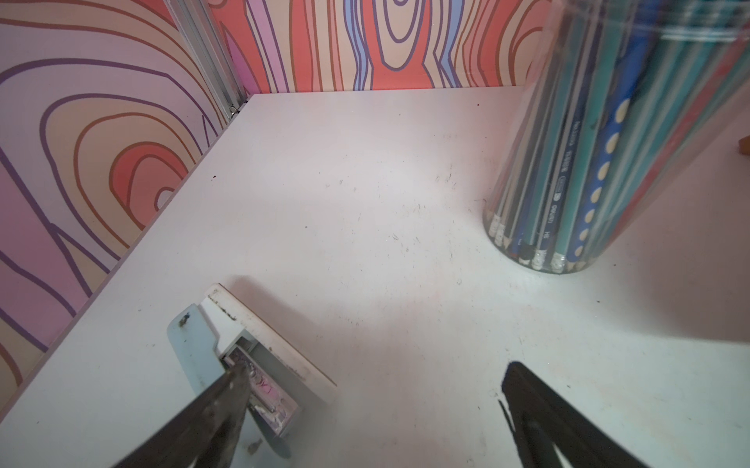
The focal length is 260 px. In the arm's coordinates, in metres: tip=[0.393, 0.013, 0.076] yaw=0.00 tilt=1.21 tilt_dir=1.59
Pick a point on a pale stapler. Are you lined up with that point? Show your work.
Pale stapler: at (260, 344)
Going straight down, the gripper lands at: (382, 412)
Gap right in the image ≈ -0.067 m
Gap up in the image ≈ 0.028 m
Image right, in the arm's axes = (cos(yaw), sin(yaw)) = (cos(0.00), sin(0.00)) = (1.000, 0.000)
Image up, in the arm's axes = (-sin(yaw), cos(yaw)) = (0.000, 1.000)
Move = gap right * image right + gap up * image up = -0.067 * (1.000, 0.000) + 0.028 * (0.000, 1.000) = (-0.067, 0.028) m
New position = tip + move = (0.393, 0.013) + (-0.067, 0.028) = (0.326, 0.041) m
Distance to move = sqrt((-0.067)^2 + 0.028^2) = 0.073 m
Lined up (within 0.02 m)? 0.073 >= 0.02, so no
